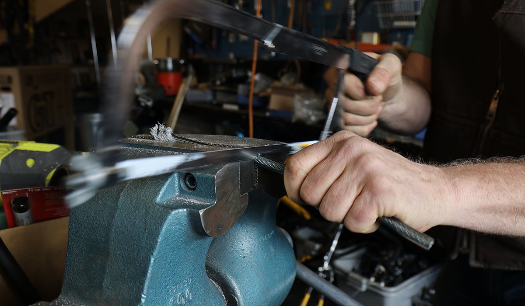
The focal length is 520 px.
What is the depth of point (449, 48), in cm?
67.1
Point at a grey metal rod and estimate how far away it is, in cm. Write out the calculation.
Position in the image: (385, 220)
Edges: (257, 157), (432, 245)
Size in the image = √((432 − 257)² + (245 − 157)²) = 196 px
True size ≈ 14.3 cm
Distance from the camera = focal length × true size / size in the image = 520 × 14.3 / 196 = 37.9 cm
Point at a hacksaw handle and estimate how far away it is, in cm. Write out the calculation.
Position in the image: (361, 64)
Edges: (349, 49), (368, 74)
Size in the image = √((368 − 349)² + (74 − 49)²) = 31 px
True size ≈ 3.4 cm
Distance from the camera = focal length × true size / size in the image = 520 × 3.4 / 31 = 57.0 cm
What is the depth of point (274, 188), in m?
0.432
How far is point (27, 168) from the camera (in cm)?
50.8
